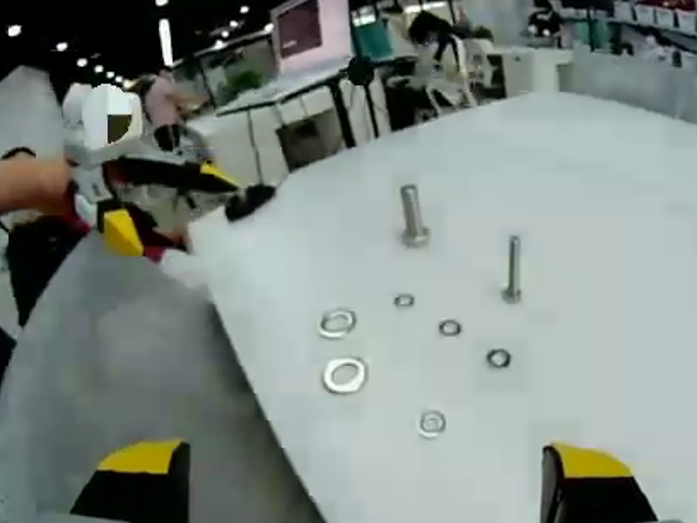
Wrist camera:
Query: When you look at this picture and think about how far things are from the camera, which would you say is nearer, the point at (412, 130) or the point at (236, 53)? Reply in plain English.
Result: Closer: the point at (412, 130)
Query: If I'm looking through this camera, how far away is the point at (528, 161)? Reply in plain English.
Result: The camera is 0.492 m from the point at (528, 161).
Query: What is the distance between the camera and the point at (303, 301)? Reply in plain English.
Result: About 0.346 m.
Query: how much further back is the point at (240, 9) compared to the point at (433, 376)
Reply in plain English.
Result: Estimated 3.421 m.
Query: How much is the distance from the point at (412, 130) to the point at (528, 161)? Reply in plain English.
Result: They're about 0.346 m apart.
